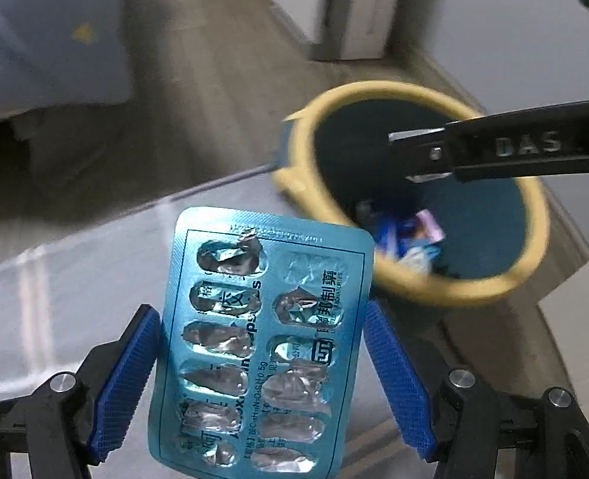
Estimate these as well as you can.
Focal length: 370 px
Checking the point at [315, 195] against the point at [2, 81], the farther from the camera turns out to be the point at [2, 81].
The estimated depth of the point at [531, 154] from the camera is 8.8 centimetres.
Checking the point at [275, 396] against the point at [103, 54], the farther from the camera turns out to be the point at [103, 54].
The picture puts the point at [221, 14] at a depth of 100.1 centimetres.
